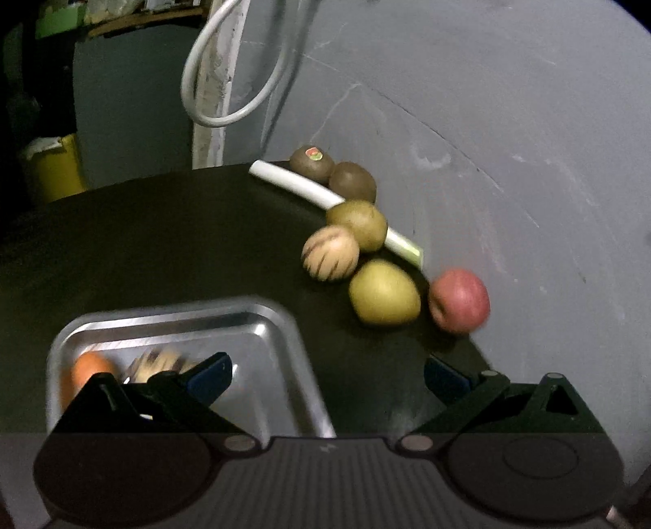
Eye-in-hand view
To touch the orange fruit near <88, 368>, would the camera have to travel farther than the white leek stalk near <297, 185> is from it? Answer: no
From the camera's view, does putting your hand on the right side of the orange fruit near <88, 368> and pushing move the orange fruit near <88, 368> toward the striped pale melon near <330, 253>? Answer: no
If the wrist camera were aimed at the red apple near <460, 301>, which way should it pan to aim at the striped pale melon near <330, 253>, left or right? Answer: left
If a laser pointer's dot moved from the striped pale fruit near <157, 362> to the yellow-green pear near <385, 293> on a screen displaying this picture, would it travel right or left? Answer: right
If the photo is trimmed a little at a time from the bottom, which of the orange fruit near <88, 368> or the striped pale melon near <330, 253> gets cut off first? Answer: the orange fruit
